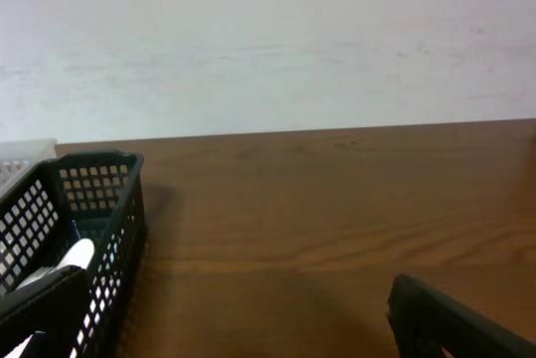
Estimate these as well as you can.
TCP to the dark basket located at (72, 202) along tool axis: 27.3 cm
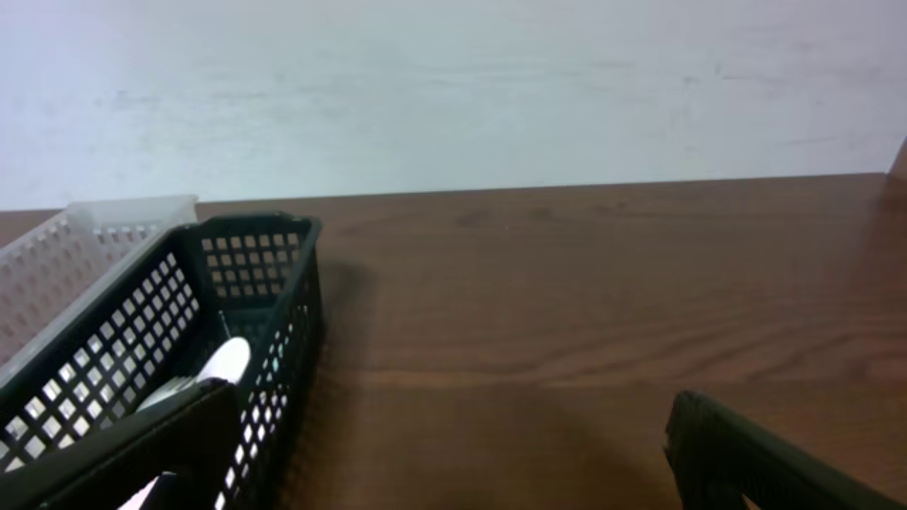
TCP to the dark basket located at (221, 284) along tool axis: 27.5 cm
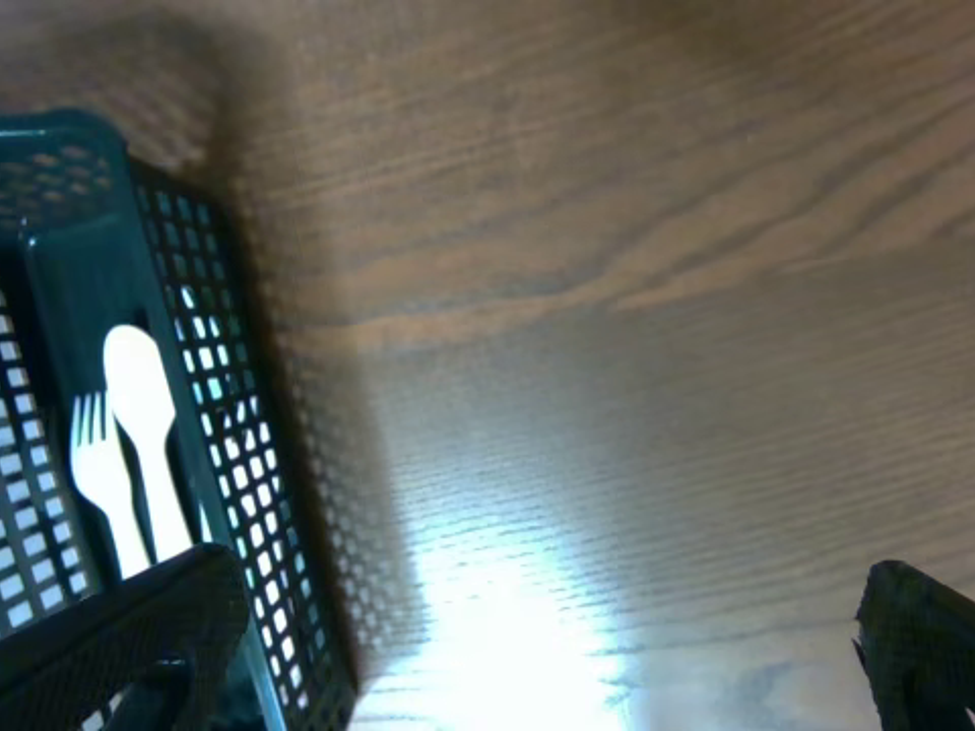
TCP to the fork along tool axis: 18.7 cm
